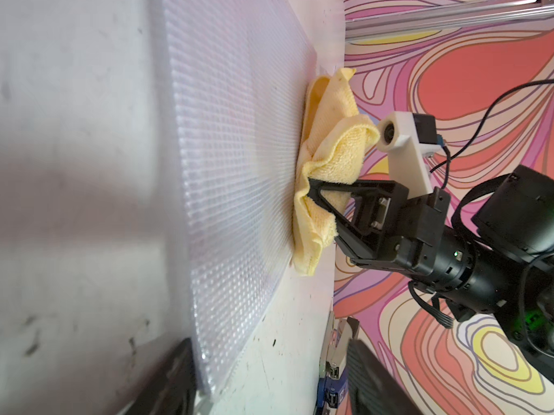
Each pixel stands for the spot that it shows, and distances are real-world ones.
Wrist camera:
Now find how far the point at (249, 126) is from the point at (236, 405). 5.1 inches
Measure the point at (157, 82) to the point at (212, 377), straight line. 3.9 inches
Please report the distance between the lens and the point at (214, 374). 4.1 inches
